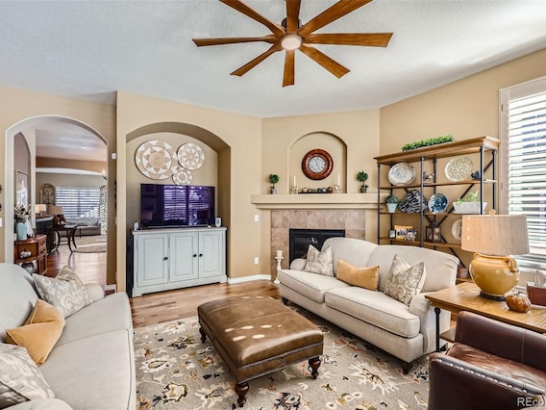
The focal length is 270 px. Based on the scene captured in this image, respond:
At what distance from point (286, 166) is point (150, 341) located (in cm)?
335

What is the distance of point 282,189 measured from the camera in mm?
4931

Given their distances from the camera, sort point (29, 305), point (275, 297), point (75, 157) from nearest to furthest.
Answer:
point (29, 305) → point (275, 297) → point (75, 157)

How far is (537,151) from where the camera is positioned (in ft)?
9.09

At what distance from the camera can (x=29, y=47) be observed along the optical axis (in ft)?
8.78

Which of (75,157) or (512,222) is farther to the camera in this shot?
(75,157)

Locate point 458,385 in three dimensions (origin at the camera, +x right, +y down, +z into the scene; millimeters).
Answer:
(819, 799, 1211)

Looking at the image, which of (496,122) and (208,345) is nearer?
(208,345)

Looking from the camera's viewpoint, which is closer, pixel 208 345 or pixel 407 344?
pixel 407 344

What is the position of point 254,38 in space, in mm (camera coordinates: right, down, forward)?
(-141, -1229, 2021)

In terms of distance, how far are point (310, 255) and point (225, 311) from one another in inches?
64.1

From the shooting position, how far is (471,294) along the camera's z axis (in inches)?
87.5

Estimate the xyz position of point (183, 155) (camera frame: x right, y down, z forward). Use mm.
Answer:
(-1617, -887, 4888)

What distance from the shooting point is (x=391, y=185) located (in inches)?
166

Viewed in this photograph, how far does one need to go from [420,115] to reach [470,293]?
263 centimetres

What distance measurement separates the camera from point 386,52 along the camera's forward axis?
2789 mm

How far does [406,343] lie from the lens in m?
2.13

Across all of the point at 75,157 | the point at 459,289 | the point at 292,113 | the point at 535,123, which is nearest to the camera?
the point at 459,289

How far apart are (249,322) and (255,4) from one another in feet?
8.12

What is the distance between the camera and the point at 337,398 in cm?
187

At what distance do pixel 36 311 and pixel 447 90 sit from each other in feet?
15.6

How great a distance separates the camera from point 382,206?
4.37 meters

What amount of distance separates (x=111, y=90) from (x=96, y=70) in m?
0.63
